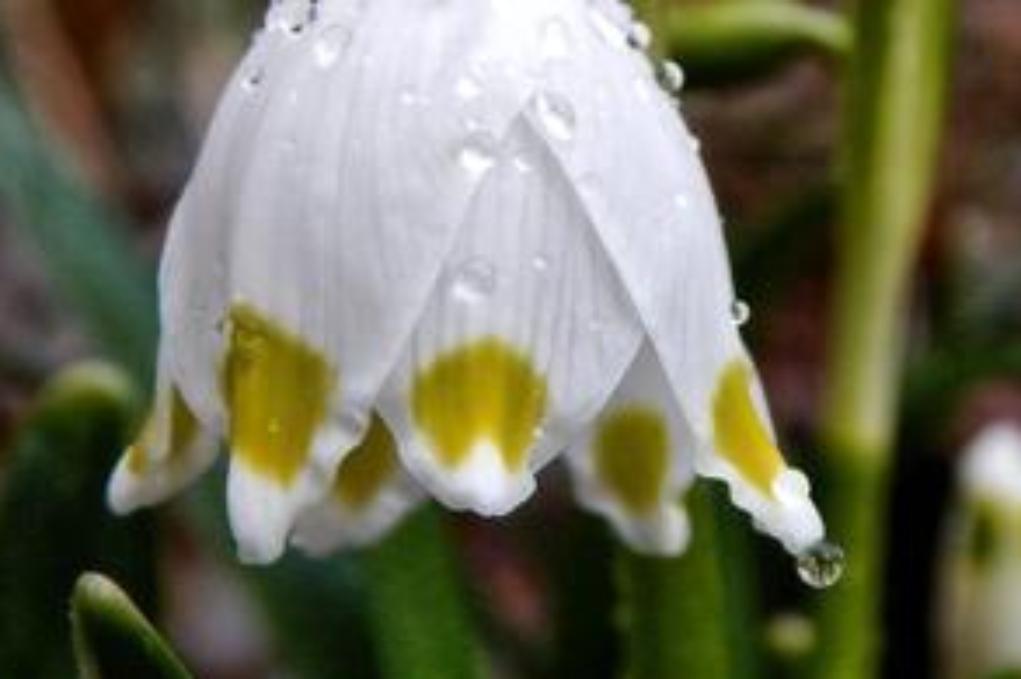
(1) Need depth of the white petal at column 667, row 259 from the camera. Answer in millimetres. Just the number.
Solution: 141
(2) In terms of distance from the camera, by what margin does point column 71, row 436 exceed point column 562, row 346? Answer in millimetres. Just the number.
Solution: 37
(3) distance from camera to the drooping white bell flower at column 458, row 210? Answer in millimetres. Just the number.
Solution: 138
(4) Along the viewing direction, how far away is point column 660, row 457? Answer in millimetres. Just the number.
Solution: 147
(5) From this vantage point, how far off is point column 270, row 311? Answer in millimetres. Just the number.
Solution: 139
(6) Checking: how far is the drooping white bell flower at column 458, row 210 from the white petal at column 667, row 259? Answer in millimetres. Just the number.
Solution: 8
(7) distance from point column 71, row 436 to point column 562, row 346? Answer in millimetres. Just the number.
Solution: 43
